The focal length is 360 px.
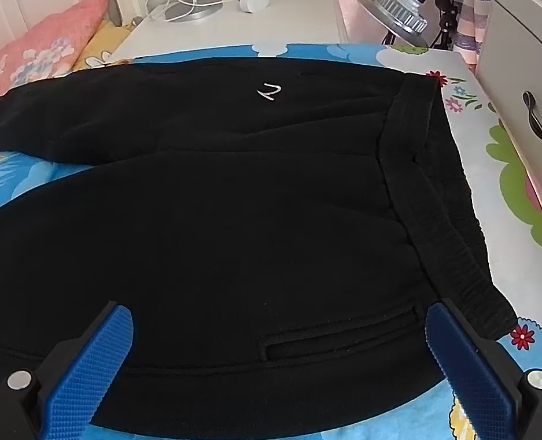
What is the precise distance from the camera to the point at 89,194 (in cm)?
32.0

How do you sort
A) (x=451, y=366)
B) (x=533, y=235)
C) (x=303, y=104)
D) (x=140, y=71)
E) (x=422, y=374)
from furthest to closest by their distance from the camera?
(x=140, y=71)
(x=303, y=104)
(x=533, y=235)
(x=422, y=374)
(x=451, y=366)

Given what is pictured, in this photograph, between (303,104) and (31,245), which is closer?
(31,245)

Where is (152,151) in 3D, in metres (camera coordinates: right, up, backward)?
(-0.123, 0.070, -0.349)

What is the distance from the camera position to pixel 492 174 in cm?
33.1

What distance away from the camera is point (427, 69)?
458 mm

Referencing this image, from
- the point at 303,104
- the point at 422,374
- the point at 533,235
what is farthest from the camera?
the point at 303,104

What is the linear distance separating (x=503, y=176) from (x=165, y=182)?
35.2 cm

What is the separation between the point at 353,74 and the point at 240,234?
0.946 feet

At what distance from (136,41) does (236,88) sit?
45.4 centimetres

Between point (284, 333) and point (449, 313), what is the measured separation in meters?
0.159

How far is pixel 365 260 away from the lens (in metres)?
0.265

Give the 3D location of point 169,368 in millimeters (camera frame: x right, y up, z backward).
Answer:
(-73, -106, -231)

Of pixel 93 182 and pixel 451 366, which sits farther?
pixel 93 182

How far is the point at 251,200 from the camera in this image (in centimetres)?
30.1

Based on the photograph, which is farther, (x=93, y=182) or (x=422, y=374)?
(x=93, y=182)

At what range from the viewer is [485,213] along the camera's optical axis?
304 mm

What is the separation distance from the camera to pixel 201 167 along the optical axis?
12.60 inches

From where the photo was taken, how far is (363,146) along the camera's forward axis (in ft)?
1.084

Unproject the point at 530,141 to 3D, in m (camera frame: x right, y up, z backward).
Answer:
(0.301, 0.088, -0.326)

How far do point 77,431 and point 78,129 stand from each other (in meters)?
0.410

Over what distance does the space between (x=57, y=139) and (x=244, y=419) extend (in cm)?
39.6

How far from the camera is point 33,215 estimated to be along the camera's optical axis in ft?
1.042
